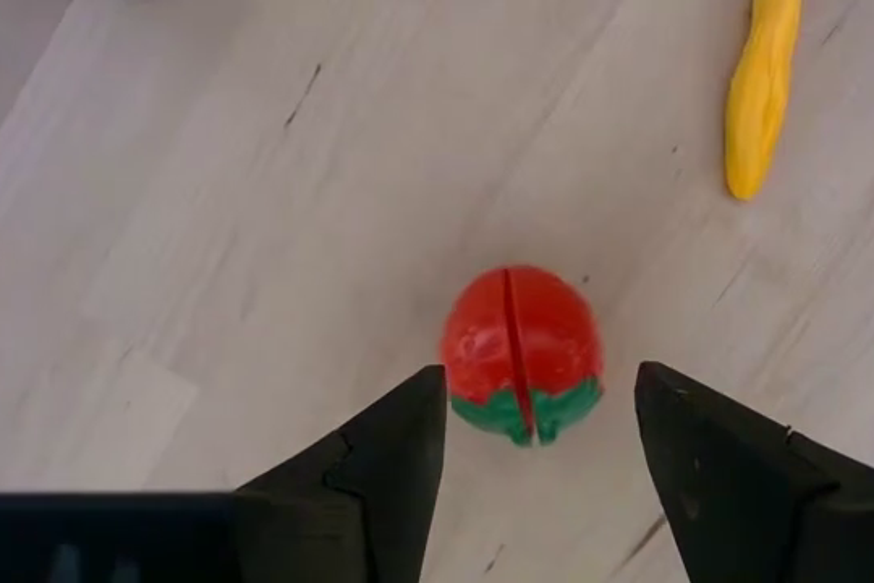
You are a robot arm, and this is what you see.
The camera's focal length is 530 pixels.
<question>A cursor meant for the yellow banana was placed on the red strawberry seen at column 523, row 353 by mistake. Which direction, as seen in this photo, corrects it: right or left?</question>
<answer>right</answer>
<question>As the camera sees it, on which side, right or left, is the red strawberry seen at column 523, row 353 free to be touched without a sideways swipe also catching the yellow banana?</question>
<answer>left</answer>
<question>In top-left-origin pixel coordinates, is the y of the yellow banana minus the y of the red strawberry seen at column 523, row 353 positive or negative?</question>
<answer>negative</answer>
<question>Measuring distance in pixels from the image's bottom edge, which of the red strawberry seen at column 523, row 353 or the yellow banana is closer?</question>
<answer>the red strawberry</answer>
